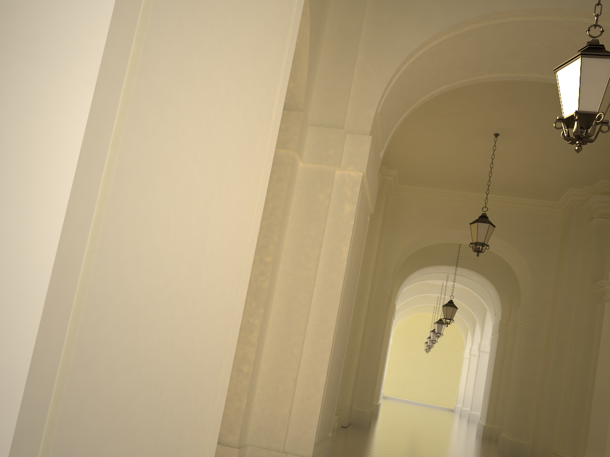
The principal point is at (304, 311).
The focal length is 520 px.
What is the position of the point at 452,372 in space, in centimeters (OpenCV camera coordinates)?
(1105, 459, 3909)

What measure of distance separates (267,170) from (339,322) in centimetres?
347

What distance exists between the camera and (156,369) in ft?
5.88

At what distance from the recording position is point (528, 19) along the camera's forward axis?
5.85m

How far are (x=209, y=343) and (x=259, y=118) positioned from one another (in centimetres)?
104

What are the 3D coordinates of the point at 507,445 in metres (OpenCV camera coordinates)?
(5.11, 3.40, 13.17)

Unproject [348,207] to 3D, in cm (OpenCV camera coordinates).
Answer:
(48, -115, 577)

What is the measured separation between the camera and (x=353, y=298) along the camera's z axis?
6.78 m

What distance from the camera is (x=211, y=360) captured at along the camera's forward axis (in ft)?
7.45

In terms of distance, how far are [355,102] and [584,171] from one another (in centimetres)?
781

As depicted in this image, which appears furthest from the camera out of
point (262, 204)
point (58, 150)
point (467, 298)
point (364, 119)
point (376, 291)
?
point (467, 298)

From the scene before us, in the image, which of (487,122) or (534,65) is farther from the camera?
(487,122)

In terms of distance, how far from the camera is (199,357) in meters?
2.15

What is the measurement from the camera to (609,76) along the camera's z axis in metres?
3.74

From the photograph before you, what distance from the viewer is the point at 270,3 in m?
2.28

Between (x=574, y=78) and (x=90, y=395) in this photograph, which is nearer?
(x=90, y=395)

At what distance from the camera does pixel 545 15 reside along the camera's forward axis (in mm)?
5785

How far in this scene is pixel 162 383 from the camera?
1853mm

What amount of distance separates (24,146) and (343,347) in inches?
216

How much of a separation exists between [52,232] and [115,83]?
42 cm

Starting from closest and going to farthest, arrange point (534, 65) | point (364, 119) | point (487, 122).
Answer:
point (364, 119)
point (534, 65)
point (487, 122)

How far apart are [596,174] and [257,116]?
11460mm
